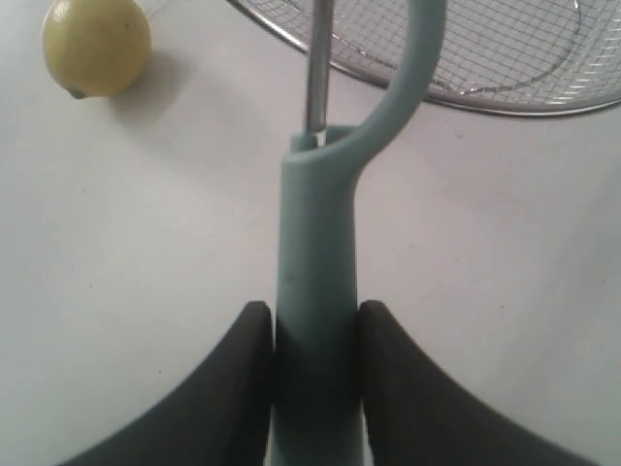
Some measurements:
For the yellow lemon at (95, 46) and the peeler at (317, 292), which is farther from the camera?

The yellow lemon

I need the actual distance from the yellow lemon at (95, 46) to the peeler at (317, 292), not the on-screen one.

23.6 centimeters

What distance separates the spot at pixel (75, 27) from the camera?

26.8 centimeters

